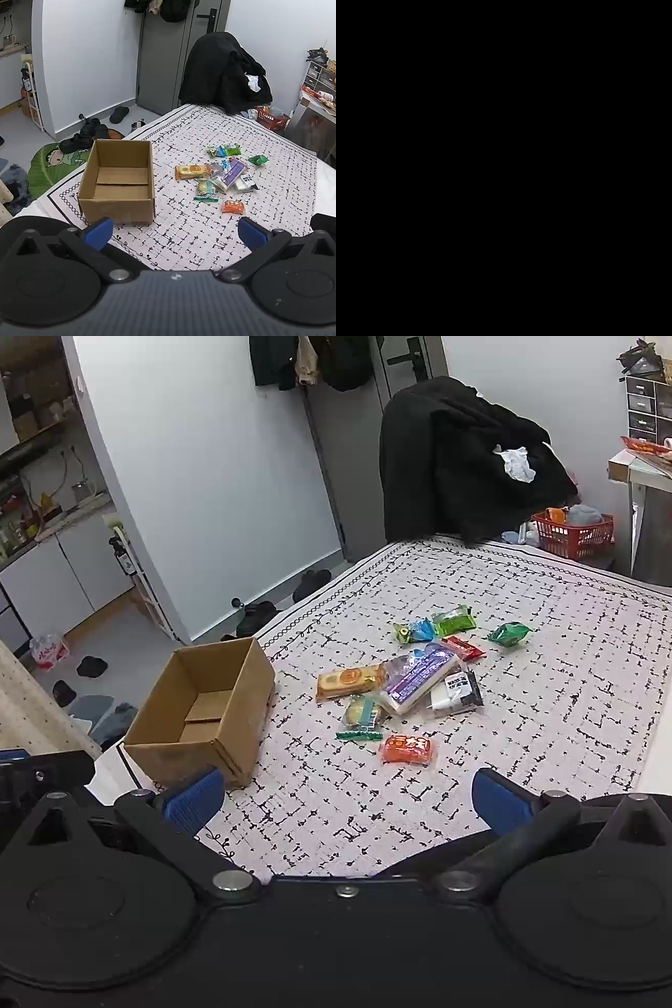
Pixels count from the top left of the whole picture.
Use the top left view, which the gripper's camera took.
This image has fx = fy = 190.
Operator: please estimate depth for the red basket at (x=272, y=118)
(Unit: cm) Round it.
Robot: Estimated at 78 cm.
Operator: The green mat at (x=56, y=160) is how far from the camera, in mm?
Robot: 1153 mm from the camera.
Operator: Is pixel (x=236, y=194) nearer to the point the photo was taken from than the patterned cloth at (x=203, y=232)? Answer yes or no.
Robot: no
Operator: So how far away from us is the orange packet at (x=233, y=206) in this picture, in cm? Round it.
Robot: That's 44 cm.
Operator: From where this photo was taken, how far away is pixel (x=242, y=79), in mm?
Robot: The depth is 809 mm.
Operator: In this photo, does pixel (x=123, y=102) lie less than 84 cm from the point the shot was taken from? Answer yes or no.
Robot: no
